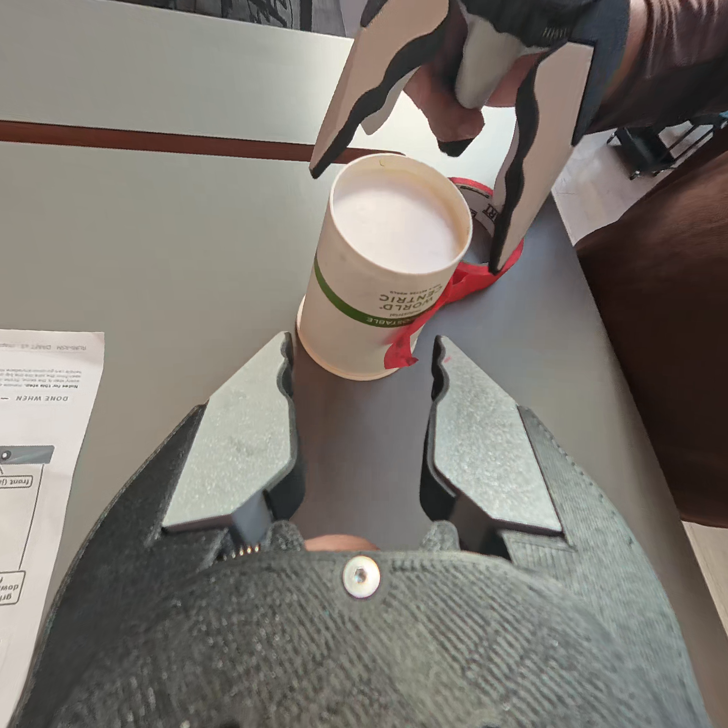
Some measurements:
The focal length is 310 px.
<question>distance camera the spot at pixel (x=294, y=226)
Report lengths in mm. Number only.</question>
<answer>244</answer>
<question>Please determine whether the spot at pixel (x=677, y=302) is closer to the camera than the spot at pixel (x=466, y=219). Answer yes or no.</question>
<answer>no</answer>
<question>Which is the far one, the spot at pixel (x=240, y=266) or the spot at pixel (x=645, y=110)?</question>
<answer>spot at pixel (x=645, y=110)</answer>
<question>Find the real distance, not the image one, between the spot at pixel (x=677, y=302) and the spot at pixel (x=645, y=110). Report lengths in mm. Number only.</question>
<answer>180</answer>
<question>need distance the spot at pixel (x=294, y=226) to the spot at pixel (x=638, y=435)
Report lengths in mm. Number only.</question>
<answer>322</answer>
